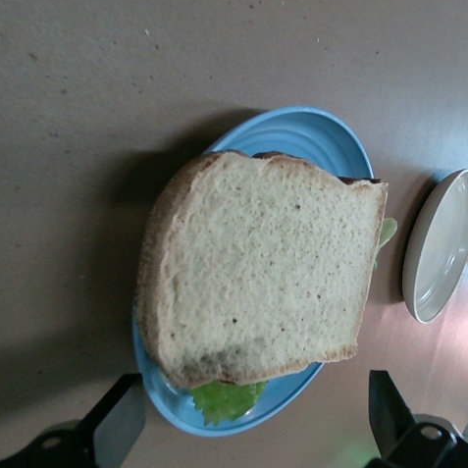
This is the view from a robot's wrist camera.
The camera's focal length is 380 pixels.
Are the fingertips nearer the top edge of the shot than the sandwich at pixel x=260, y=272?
No.
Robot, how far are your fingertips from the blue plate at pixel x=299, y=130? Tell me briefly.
0.138 metres in a straight line.
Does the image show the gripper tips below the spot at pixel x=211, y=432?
No.
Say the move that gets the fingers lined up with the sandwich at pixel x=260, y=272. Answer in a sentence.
It needs 0.001 metres right and 0.046 metres up.
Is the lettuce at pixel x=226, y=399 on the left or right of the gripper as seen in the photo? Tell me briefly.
From what I can see, left.
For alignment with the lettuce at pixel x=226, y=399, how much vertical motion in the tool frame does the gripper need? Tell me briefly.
Should be 0.020 metres down.
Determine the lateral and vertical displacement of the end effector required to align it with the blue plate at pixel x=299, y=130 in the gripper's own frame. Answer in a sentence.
Move the gripper 0.020 metres right and 0.119 metres up.
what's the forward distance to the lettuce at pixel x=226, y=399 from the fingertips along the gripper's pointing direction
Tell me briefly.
About 0.021 metres along the axis.
